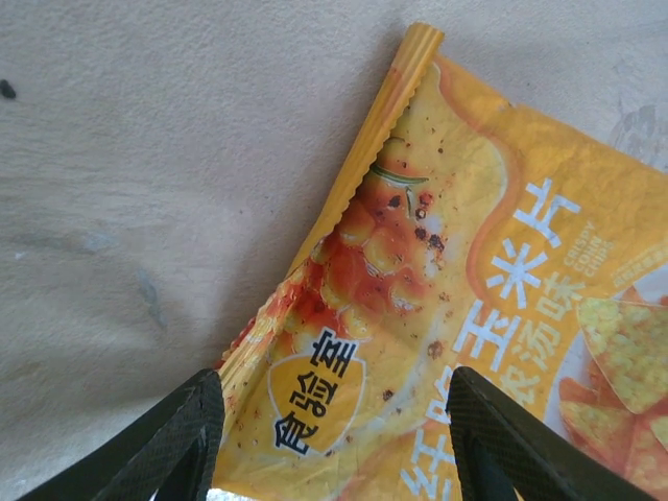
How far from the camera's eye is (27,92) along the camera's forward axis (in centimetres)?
7.1

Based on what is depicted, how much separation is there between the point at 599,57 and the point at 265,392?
196 mm

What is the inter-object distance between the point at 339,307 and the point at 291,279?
0.01 meters

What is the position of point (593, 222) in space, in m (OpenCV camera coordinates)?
(0.074, -0.007, 0.113)

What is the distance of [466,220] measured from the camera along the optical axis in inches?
4.27

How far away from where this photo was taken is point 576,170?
0.366 ft

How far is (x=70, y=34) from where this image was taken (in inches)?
2.86

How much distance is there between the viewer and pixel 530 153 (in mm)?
110

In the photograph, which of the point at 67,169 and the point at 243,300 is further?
the point at 243,300

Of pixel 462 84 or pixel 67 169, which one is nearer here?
pixel 67 169

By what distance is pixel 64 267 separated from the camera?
7.9cm

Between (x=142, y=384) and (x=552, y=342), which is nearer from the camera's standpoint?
(x=142, y=384)

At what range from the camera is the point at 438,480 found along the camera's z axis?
0.360 ft

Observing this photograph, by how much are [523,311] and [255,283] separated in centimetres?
7.5

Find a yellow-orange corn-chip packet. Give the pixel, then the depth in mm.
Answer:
(449, 261), 108 mm

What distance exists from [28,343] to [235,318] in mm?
42

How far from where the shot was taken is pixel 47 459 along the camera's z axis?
0.08 m

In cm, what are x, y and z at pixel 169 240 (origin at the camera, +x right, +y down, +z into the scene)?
(-3.5, -0.2, 9.0)
